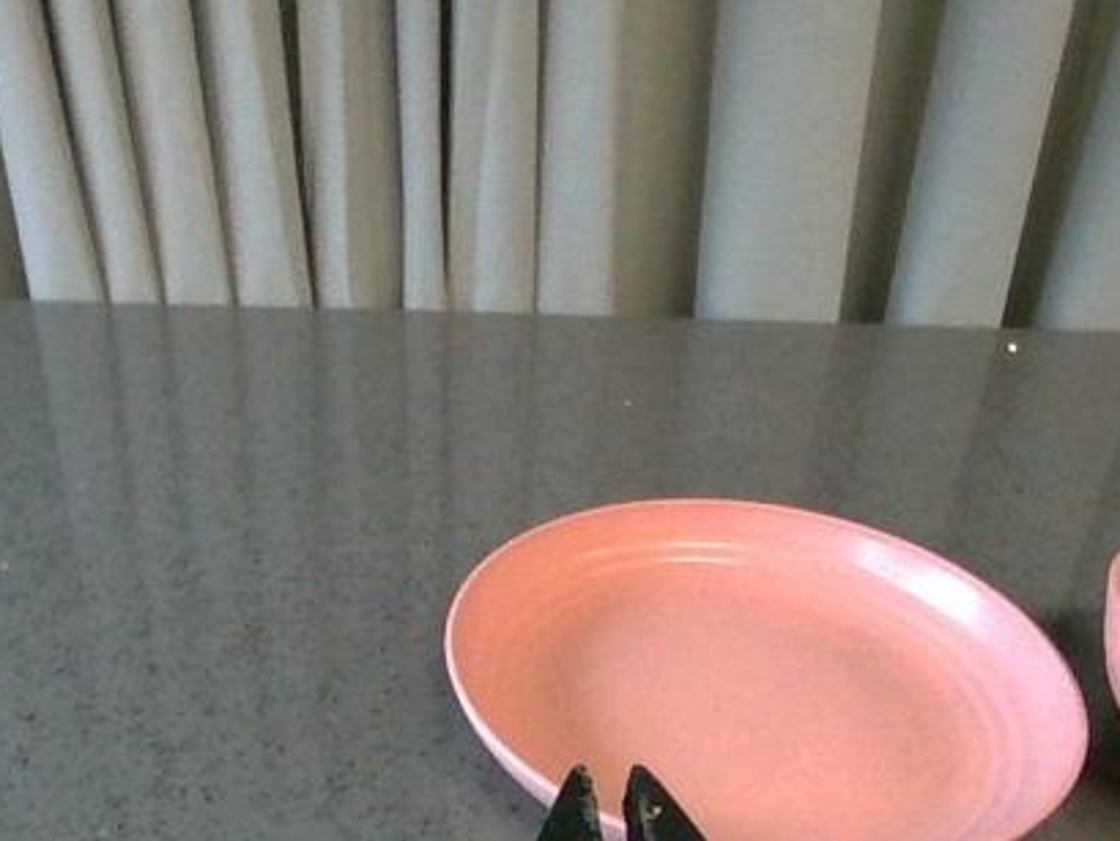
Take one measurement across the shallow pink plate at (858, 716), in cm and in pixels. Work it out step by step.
True span ≈ 18.4 cm
Edge pixels: (455, 603), (1070, 783)
Span in the image = √((1070 − 455)² + (783 − 603)²) = 641 px
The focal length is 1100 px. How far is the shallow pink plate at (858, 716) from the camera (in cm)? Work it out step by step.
Distance from the camera = focal length × true span ÷ span in the image = 1100 × 18.4 ÷ 641 = 31.6 cm
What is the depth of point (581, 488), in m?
0.499
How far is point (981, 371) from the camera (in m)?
0.649
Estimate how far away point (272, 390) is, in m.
0.593
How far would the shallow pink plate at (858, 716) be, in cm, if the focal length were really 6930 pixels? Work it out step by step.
Distance from the camera = focal length × true span ÷ span in the image = 6930 × 18.4 ÷ 641 = 198.9 cm
